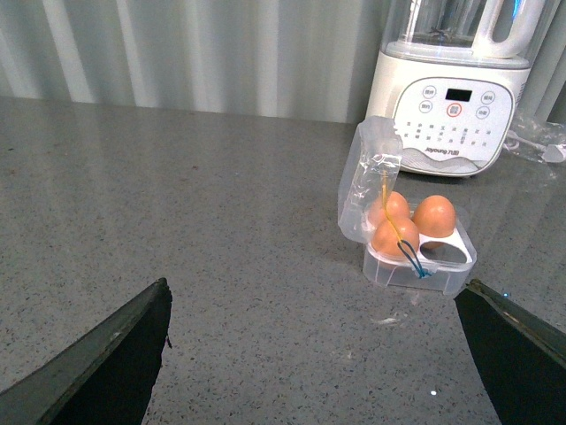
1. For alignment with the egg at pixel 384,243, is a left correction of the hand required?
No
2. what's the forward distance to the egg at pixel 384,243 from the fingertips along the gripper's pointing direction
Roughly 187 millimetres
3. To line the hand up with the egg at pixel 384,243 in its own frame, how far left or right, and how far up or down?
Right by 83 millimetres, then down by 110 millimetres
